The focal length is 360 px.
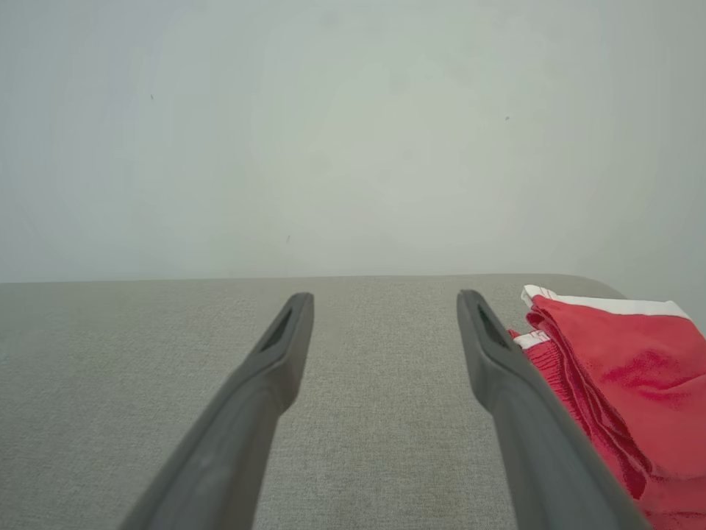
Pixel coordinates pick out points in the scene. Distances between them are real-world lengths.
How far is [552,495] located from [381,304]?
0.364m

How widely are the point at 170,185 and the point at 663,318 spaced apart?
2.383ft

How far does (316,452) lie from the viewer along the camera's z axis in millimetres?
243

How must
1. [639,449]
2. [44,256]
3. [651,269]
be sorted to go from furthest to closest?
1. [44,256]
2. [651,269]
3. [639,449]

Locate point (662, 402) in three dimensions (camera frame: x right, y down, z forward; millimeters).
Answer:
(204, 90, 203)

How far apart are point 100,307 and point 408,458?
40.8 cm

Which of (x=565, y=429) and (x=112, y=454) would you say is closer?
(x=565, y=429)

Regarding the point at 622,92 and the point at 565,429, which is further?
the point at 622,92

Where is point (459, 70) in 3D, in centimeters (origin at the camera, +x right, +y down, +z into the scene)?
(16.4, -30.1, 55.7)

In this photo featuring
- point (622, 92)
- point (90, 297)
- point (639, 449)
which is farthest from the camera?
point (622, 92)

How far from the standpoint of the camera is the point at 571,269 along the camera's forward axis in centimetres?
65.1

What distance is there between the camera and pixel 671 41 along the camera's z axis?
50.0 centimetres

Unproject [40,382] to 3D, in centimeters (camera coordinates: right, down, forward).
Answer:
(-27.2, 10.3, 32.9)

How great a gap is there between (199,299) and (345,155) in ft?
1.084

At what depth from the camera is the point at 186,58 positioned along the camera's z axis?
0.599 metres

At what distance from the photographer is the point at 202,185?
671 mm

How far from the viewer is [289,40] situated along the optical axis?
57.2 centimetres

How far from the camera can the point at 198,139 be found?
2.107 feet

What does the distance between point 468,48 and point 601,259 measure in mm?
448

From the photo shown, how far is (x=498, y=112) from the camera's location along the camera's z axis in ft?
1.872

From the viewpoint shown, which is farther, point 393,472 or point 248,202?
point 248,202

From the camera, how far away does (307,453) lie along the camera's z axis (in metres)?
0.242

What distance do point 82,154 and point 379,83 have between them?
20.55 inches
